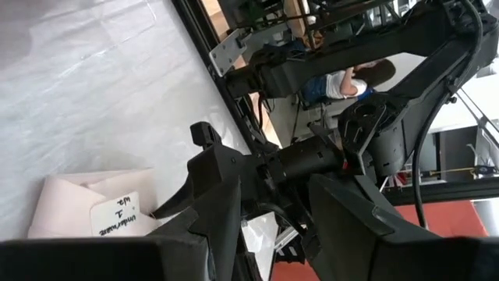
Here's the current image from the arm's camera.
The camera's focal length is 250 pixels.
How far do you have to raise or lower the gripper, in its own frame, to point straight at the paper tag, in centimeters? Use a full sentence.
Answer: Seen from the wrist camera, the paper tag sits off the gripper axis vertically, at 10.8 centimetres down.
is the paper tag more right than the gripper fingers
Answer: nope
Suppose you drive the end effector forward by 10 centimetres. Would you still come up short of the paper tag?
Answer: yep
